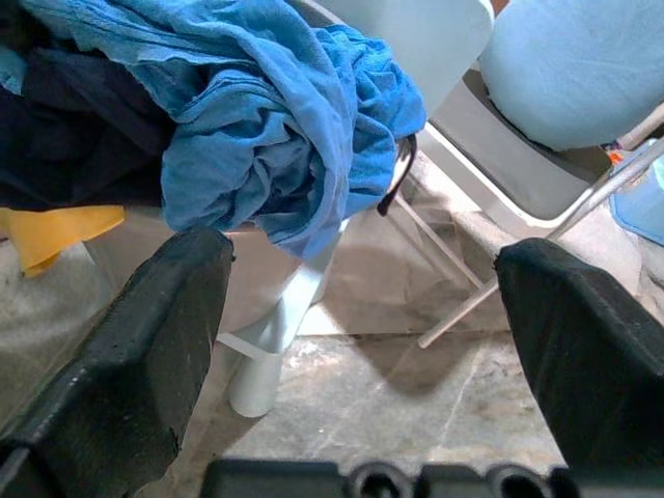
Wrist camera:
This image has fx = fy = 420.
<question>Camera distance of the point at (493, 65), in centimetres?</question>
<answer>~76.2 cm</answer>
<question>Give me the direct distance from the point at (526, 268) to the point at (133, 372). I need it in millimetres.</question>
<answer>~75 mm</answer>
